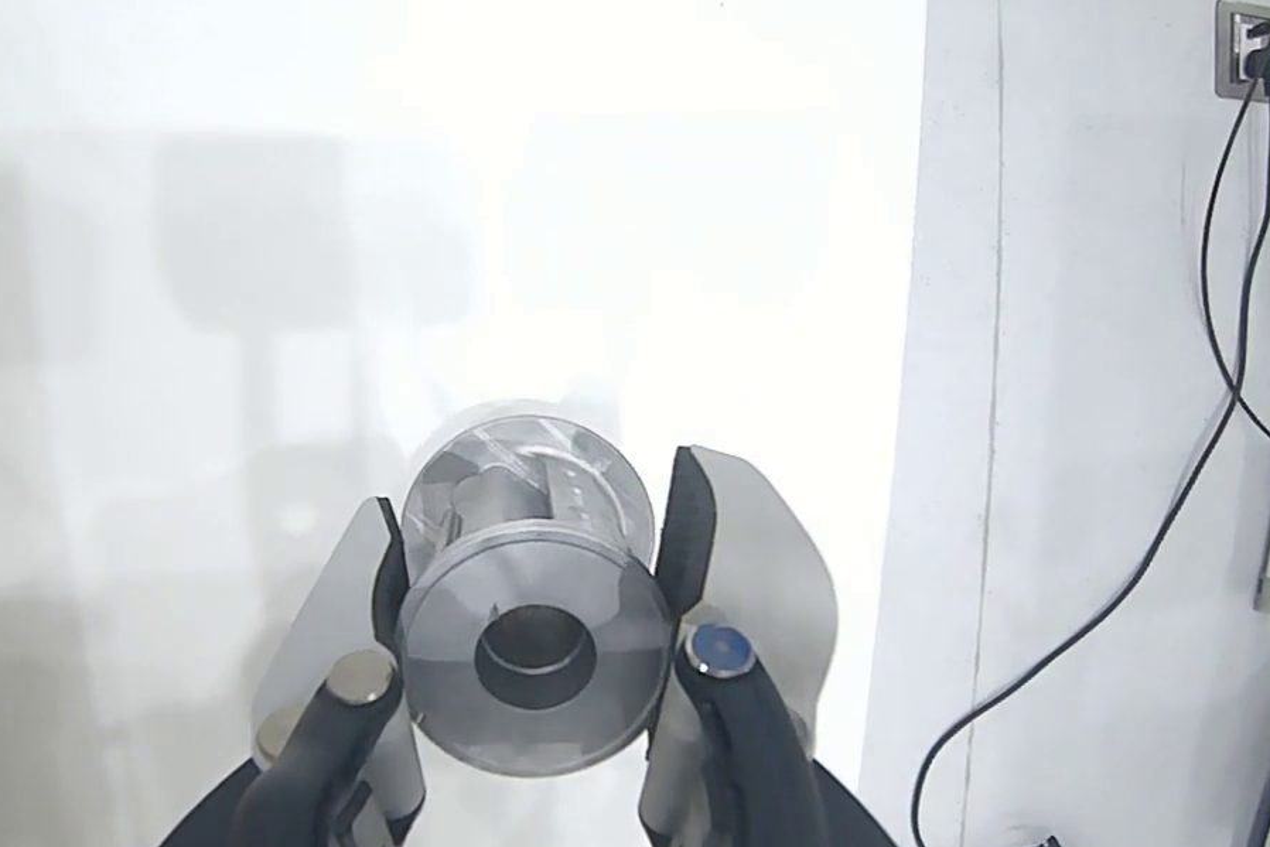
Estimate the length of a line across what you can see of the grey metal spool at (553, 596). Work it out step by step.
Actual size: about 3.7 cm
Edge pixels: (406, 596), (661, 596)
Apparent size = 661 - 406 = 255 px
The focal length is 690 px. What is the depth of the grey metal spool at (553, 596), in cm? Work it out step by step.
Depth = focal length * actual size / apparent size = 690 * 3.7 / 255 = 10.0 cm
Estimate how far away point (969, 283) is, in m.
0.756
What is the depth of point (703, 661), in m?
0.085
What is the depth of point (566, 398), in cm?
16.6
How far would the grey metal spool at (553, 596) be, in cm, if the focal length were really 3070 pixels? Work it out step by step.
Depth = focal length * actual size / apparent size = 3070 * 3.7 / 255 = 44.5 cm
